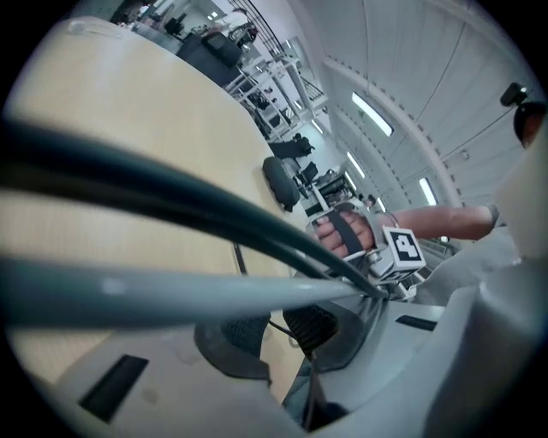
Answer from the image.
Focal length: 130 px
Prompt: Which of the spot at pixel <353, 243> and the spot at pixel <385, 160> is at the greater distance from the camera?
Response: The spot at pixel <385, 160>.

Prompt: Which is the far one, the spot at pixel <382, 248> or the spot at pixel <390, 151>?
Response: The spot at pixel <390, 151>.

Prompt: Find the depth of the spot at pixel <327, 101>. Use inches.
Response: 126.2in.

Prompt: Depth of the spot at pixel <372, 269> from the viewer, in inches?
Response: 5.3in.

Prompt: For this image, determine the depth of the spot at pixel <377, 250>. Use inches.
Response: 5.5in.

